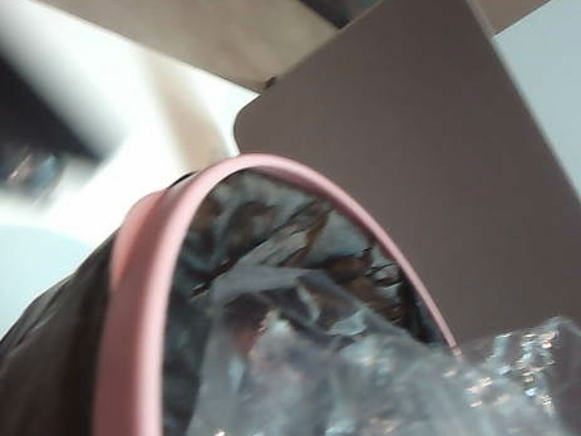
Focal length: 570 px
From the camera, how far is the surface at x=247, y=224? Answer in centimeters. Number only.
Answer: 22.2
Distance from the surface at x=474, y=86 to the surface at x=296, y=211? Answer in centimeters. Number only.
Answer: 41.2
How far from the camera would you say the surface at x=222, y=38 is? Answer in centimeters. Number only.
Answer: 268.3
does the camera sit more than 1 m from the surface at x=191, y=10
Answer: yes
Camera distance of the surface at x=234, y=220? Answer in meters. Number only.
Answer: 0.210
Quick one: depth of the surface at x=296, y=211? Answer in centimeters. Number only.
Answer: 24.9
